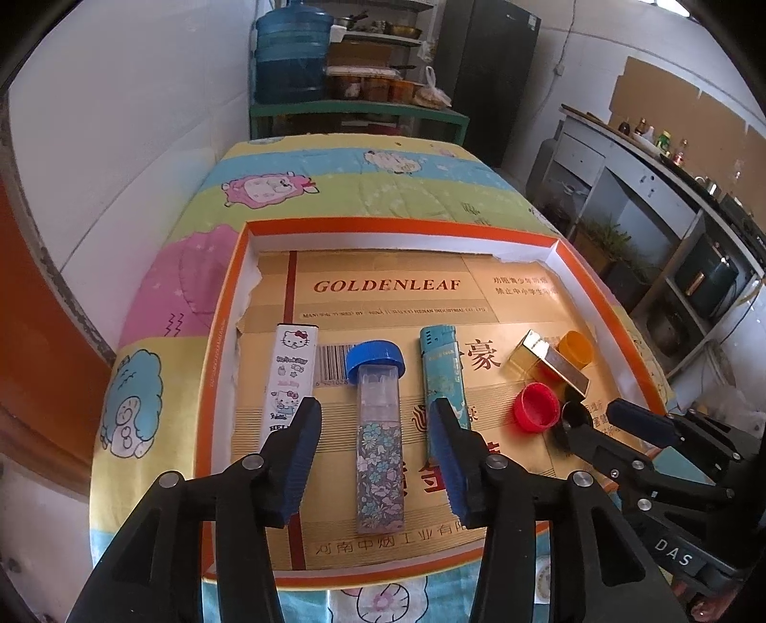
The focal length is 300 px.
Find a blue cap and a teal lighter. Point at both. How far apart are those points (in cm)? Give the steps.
Blue cap: pixel (376, 361), depth ≈ 14.3 cm
Teal lighter: pixel (443, 379), depth ≈ 15.8 cm
Difference in the image plane ≈ 3.9 cm
Depth difference = 15.8 − 14.3 = 1.5 cm
Straight-line distance = √(difference in the image plane² + depth difference²) = √(3.9² + 1.5²) = 4.2 cm
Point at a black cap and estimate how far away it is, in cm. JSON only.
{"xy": [572, 422], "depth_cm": 15.2}
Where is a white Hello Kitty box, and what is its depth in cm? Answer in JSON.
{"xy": [292, 379], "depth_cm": 14.6}
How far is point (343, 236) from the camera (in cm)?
22.9
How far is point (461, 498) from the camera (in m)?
0.070
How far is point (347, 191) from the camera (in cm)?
31.9
